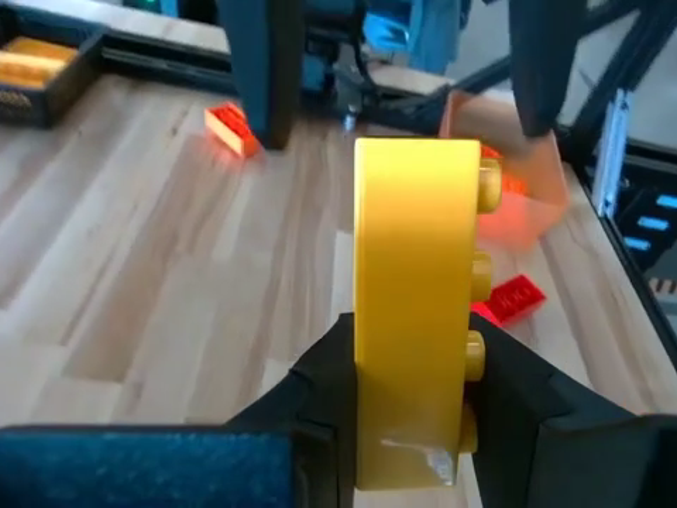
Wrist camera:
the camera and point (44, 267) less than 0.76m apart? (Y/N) Y.
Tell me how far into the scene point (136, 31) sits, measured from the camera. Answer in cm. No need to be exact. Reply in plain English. The estimated depth of point (136, 31) from the camera is 60cm.
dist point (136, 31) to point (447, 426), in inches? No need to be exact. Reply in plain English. The Euclidean distance from point (136, 31) to point (447, 426) measures 26in.
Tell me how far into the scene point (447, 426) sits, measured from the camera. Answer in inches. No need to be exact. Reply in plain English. Relative to the camera, point (447, 426) sits at a depth of 3in.
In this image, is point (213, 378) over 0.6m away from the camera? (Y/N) N.
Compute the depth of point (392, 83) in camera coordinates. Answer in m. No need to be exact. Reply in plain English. The depth of point (392, 83) is 0.59m.
